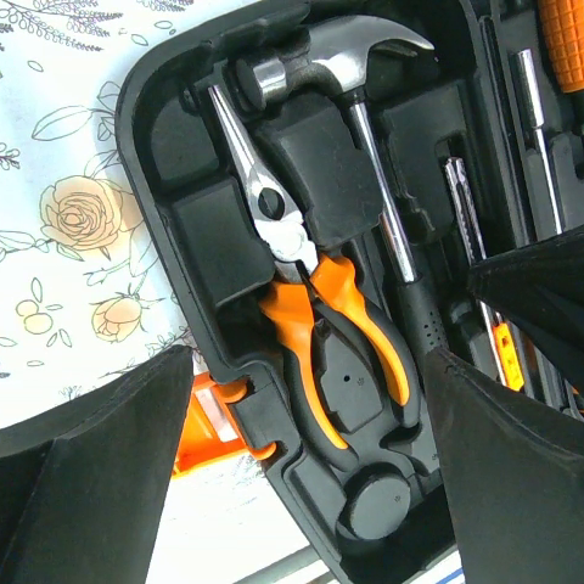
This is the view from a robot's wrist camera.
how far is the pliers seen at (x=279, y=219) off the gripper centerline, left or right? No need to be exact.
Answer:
1cm to the left
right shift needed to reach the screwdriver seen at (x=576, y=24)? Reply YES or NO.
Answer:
YES
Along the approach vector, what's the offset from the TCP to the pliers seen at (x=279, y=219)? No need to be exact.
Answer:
Approximately 5cm
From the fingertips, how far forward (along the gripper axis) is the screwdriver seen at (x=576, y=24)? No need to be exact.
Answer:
Approximately 15cm
